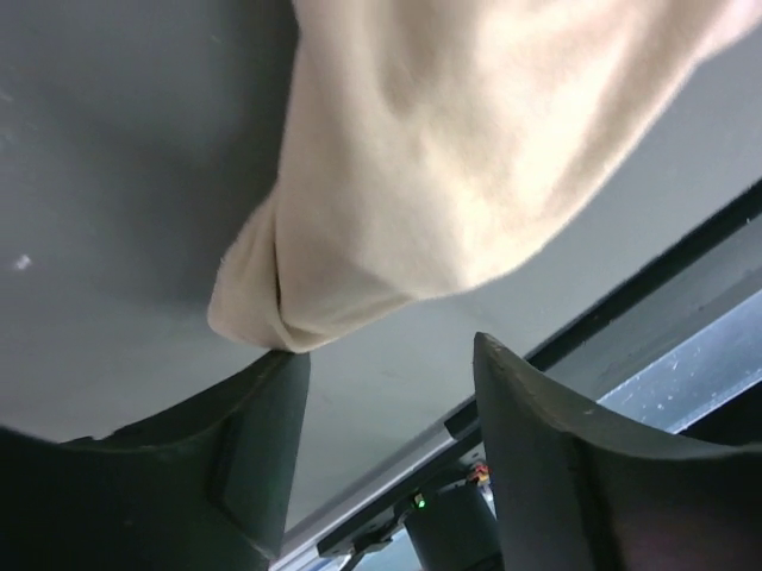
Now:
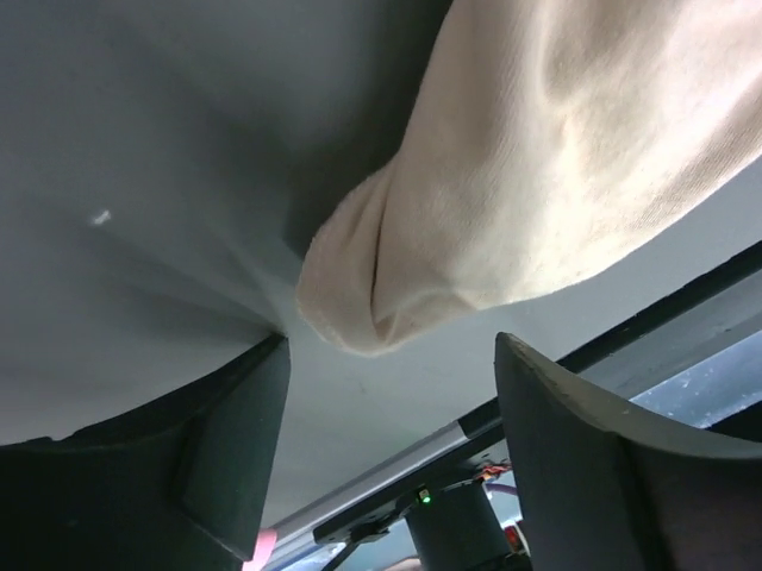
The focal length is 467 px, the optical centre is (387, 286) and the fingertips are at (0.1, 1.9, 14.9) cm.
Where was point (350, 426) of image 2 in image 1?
[326, 436]
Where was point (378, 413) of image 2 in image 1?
[350, 422]
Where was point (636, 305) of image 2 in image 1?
[595, 292]
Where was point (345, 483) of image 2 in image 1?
[339, 493]
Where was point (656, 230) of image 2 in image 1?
[561, 219]
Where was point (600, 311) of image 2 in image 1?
[557, 301]
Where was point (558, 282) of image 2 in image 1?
[474, 278]
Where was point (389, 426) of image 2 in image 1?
[367, 434]
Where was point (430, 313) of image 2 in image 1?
[343, 320]
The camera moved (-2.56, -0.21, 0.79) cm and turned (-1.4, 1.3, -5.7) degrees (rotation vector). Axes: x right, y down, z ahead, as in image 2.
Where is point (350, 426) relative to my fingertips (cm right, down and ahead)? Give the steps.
In image 1: (326, 436)
Lens distortion: small
Corrected for the turn = (326, 436) rotated by (1.4, -1.3, 5.7) degrees = (302, 417)
Shift in x = 302 - 350 = -48 px
Pixels from centre = 302 - 387 = -85 px
Depth = (focal length * move right - pixels from centre * move ahead) / shift = (467 * (-2.56) - (-85) * 0.79) / (-48) = (-1195.52 - (-67.15)) / (-48) = -1128.37 / (-48) = 23.5 cm
Right of the camera = (x - centre x) * depth / focal length = (350 - 387) * 23.5 / 467 = -1.9 cm
Down from the camera = (y - centre y) * depth / focal length = (426 - 286) * 23.5 / 467 = 7.0 cm
Offset = (right, down, depth) - fingertips = (-1.9, 7.0, 23.5) - (0.1, 1.9, 14.9) = (-2.0, 5.1, 8.6) cm
Between the fingers? no
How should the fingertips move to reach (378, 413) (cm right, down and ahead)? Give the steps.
In image 1: (350, 422)
Lens distortion: small
Corrected for the turn = (350, 422) rotated by (1.4, -1.3, 5.7) degrees = (327, 405)
Shift in x = 327 - 378 = -51 px
Pixels from centre = 327 - 387 = -60 px
Depth = (focal length * move right - pixels from centre * move ahead) / shift = (467 * (-2.56) - (-60) * 0.79) / (-51) = (-1195.52 - (-47.4)) / (-51) = -1148.12 / (-51) = 22.5 cm
Right of the camera = (x - centre x) * depth / focal length = (378 - 387) * 22.5 / 467 = -0.4 cm
Down from the camera = (y - centre y) * depth / focal length = (413 - 286) * 22.5 / 467 = 6.1 cm
Offset = (right, down, depth) - fingertips = (-0.4, 6.1, 22.5) - (0.1, 1.9, 14.9) = (-0.5, 4.2, 7.6) cm
Between the fingers? no
